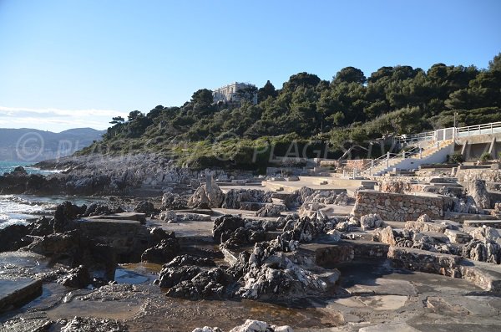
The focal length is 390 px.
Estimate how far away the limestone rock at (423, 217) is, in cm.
939.1
